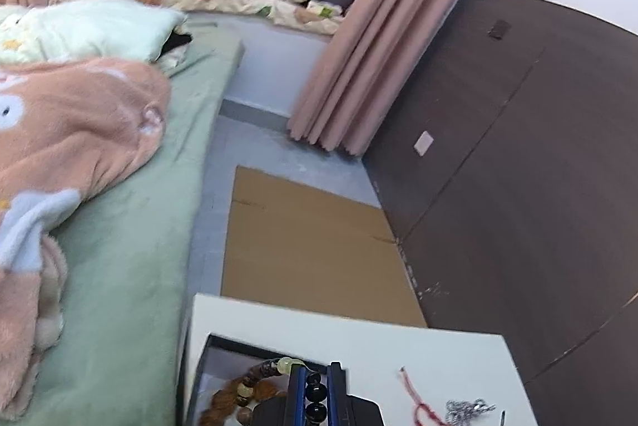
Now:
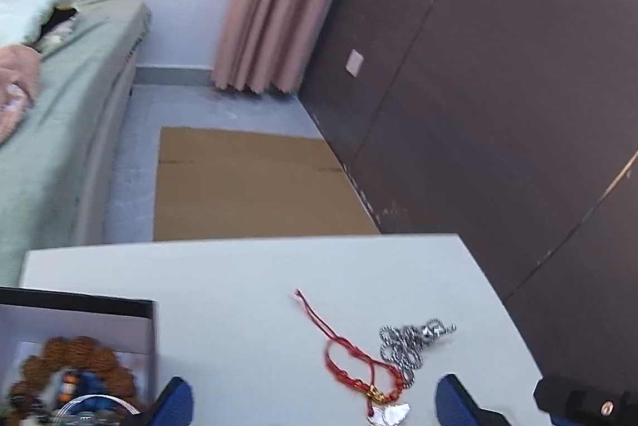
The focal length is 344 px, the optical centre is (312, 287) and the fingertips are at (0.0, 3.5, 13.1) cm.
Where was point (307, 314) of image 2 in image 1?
[405, 385]
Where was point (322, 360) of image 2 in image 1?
[412, 418]
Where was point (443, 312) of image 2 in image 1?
[486, 395]
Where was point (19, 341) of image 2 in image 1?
[207, 375]
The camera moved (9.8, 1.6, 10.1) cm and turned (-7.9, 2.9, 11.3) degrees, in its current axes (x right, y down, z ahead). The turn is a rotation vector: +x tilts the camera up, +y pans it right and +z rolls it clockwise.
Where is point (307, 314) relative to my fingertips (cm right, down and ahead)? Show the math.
Match in image 1: (405, 385)
Lens distortion: too large to triangulate
Depth: about 25.7 cm
Right of the camera = (x - centre x) * depth / focal length = (307 - 312) * 25.7 / 344 = -0.4 cm
Down from the camera = (y - centre y) * depth / focal length = (314 - 287) * 25.7 / 344 = 2.0 cm
From the fingertips = (right, down, depth) - fingertips = (-0.4, 2.0, 25.7) - (0.0, 3.5, 13.1) = (-0.4, -1.5, 12.6) cm
Would the fingertips close on that exact spot? no
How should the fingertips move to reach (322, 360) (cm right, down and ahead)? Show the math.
Match in image 1: (412, 418)
Lens distortion: too large to triangulate
Depth: about 23.8 cm
Right of the camera = (x - centre x) * depth / focal length = (322 - 312) * 23.8 / 344 = 0.7 cm
Down from the camera = (y - centre y) * depth / focal length = (360 - 287) * 23.8 / 344 = 5.1 cm
From the fingertips = (right, down, depth) - fingertips = (0.7, 5.1, 23.8) - (0.0, 3.5, 13.1) = (0.7, 1.6, 10.7) cm
Would the fingertips close on that exact spot? no
